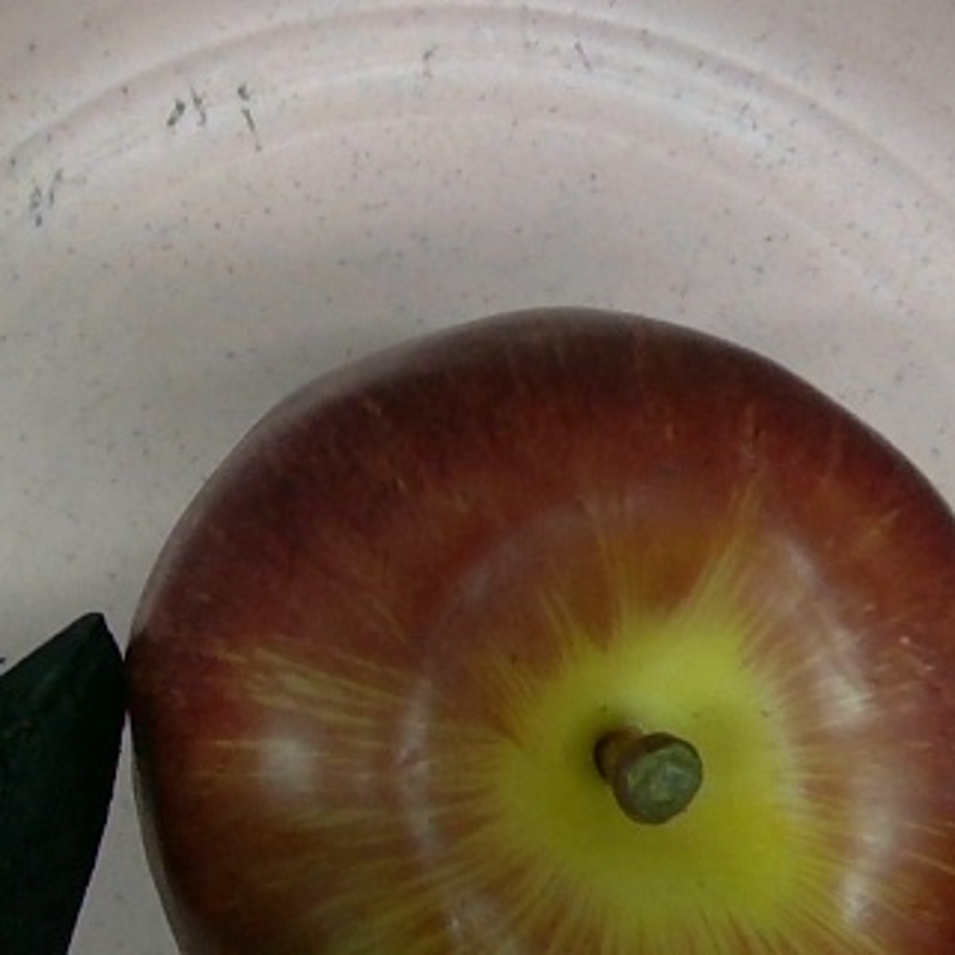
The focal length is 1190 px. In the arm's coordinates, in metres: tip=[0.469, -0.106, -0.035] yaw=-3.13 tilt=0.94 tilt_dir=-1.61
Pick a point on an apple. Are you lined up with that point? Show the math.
Apple: pixel (575, 819)
Where the gripper would land if lowered vertically: (617, 664)
Offset right in the picture: about -0.006 m
Offset up in the picture: about -0.015 m
Picture right, in the arm's axes = (cos(yaw), sin(yaw)) = (cos(-3.13), sin(-3.13)) = (-1.000, -0.012)
Picture up, in the arm's axes = (-sin(yaw), cos(yaw)) = (0.012, -1.000)
Move = offset right * picture right + offset up * picture up = -0.006 * (-1.000, -0.012) + (-0.015) * (0.012, -1.000) = (0.006, 0.015) m
Target = tip + move = (0.469, -0.106) + (0.006, 0.015) = (0.475, -0.091) m
Length of the move = sqrt(0.006^2 + 0.015^2) = 0.016 m
Lined up (within 0.02 m)? 0.016 < 0.02, so yes
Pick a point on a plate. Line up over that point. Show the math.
Plate: pixel (441, 75)
Where the gripper would land if lowered vertically: (617, 664)
Offset right in the picture: about -0.017 m
Offset up in the picture: about 0.089 m
Picture right, in the arm's axes = (cos(yaw), sin(yaw)) = (cos(-3.13), sin(-3.13)) = (-1.000, -0.012)
Picture up, in the arm's axes = (-sin(yaw), cos(yaw)) = (0.012, -1.000)
Move = offset right * picture right + offset up * picture up = -0.017 * (-1.000, -0.012) + 0.089 * (0.012, -1.000) = (0.018, -0.089) m
Target = tip + move = (0.469, -0.106) + (0.018, -0.089) = (0.487, -0.195) m
Length of the move = sqrt(0.018^2 + (-0.089)^2) = 0.091 m
Already lined up (within 0.02 m)? 0.091 >= 0.02, so no
